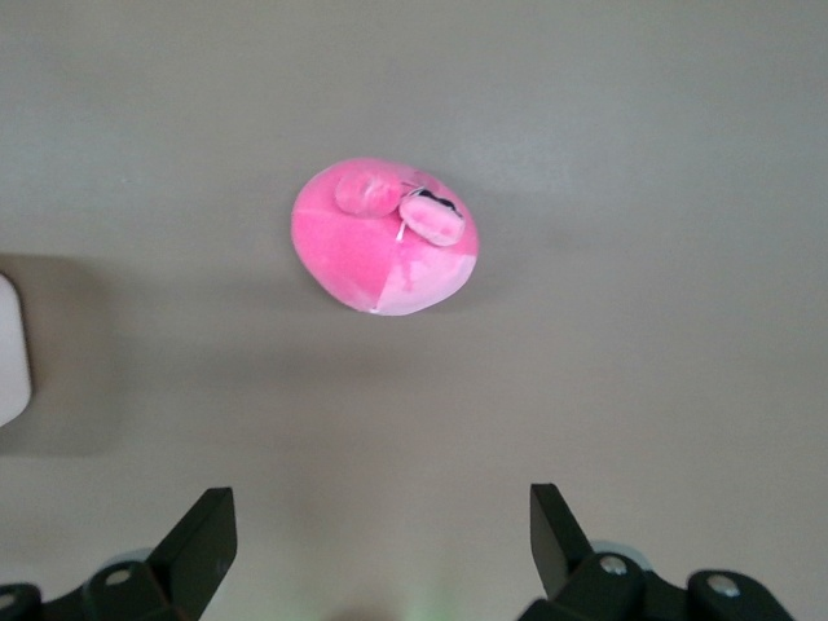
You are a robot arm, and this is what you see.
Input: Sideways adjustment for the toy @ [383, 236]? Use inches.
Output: 0.6 in to the left
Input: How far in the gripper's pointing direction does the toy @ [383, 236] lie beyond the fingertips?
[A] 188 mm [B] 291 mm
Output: B
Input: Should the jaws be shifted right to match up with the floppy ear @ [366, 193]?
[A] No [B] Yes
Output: A
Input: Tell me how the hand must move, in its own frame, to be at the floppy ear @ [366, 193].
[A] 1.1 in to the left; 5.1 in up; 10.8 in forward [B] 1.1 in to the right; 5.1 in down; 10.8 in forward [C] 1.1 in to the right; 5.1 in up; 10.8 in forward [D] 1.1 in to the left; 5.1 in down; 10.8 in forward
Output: A
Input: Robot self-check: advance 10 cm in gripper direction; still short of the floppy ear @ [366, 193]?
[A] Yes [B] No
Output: A
